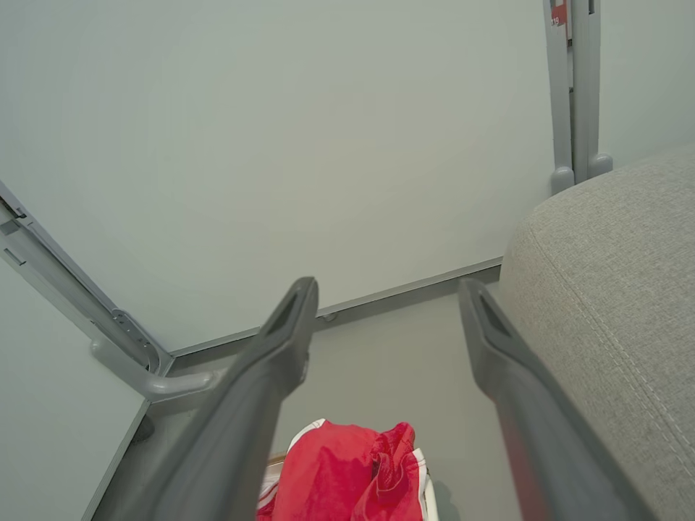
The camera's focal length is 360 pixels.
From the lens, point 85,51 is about 0.534 m away.
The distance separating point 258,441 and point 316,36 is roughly 0.580 m.
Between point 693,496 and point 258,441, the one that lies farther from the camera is point 693,496.
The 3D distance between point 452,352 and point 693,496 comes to 0.509 m.
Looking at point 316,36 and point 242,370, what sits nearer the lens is point 242,370.
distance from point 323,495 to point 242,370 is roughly 0.407 m
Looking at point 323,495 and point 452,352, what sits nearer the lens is point 323,495.
